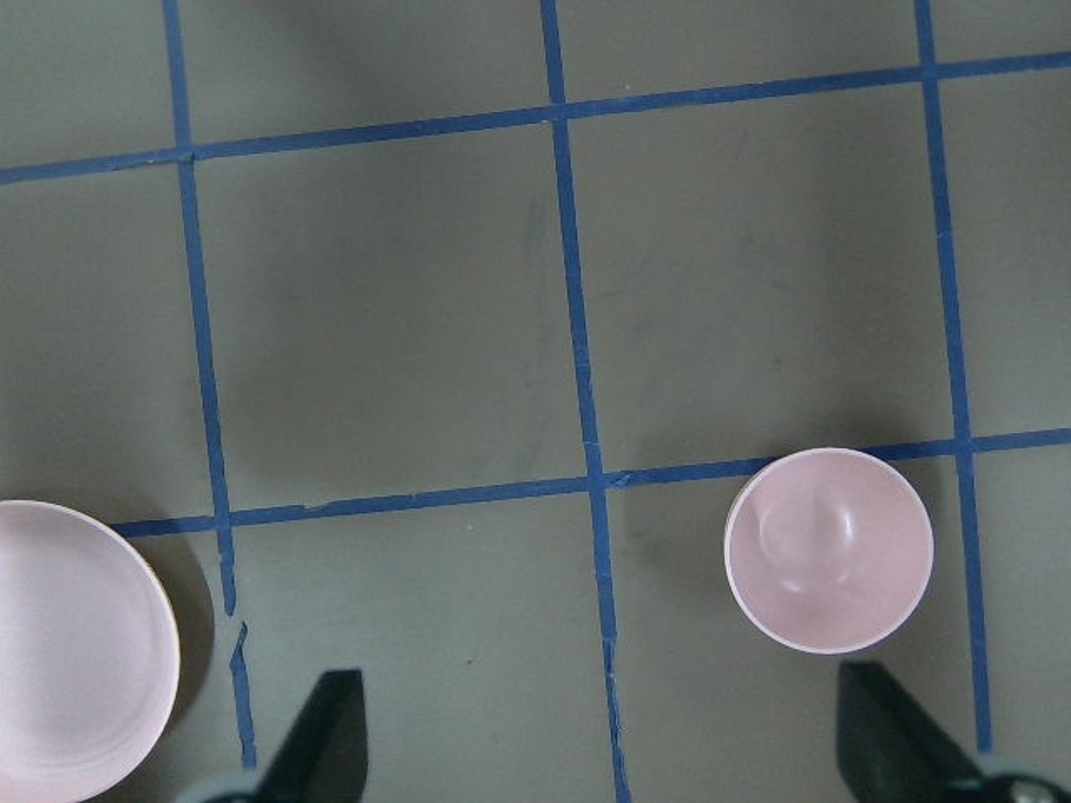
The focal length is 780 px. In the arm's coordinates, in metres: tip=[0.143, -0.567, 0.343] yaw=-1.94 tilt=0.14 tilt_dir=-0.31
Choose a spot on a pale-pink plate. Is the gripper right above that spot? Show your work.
Pale-pink plate: at (827, 527)
Going straight down, the gripper lands at: (568, 511)
Error right in the image ≈ 0.163 m
Error up in the image ≈ -0.014 m
Image right, in the arm's axes = (cos(yaw), sin(yaw)) = (cos(-1.94), sin(-1.94)) = (-0.361, -0.933)
Image up, in the arm's axes = (-sin(yaw), cos(yaw)) = (0.933, -0.361)
Move = error right * image right + error up * image up = 0.163 * (-0.361, -0.933) + (-0.014) * (0.933, -0.361) = (-0.072, -0.147) m
Goal = tip + move = (0.143, -0.567) + (-0.072, -0.147) = (0.071, -0.714) m
Distance to move = sqrt((-0.072)^2 + (-0.147)^2) = 0.164 m
Lined up (within 0.02 m)? 0.164 >= 0.02, so no
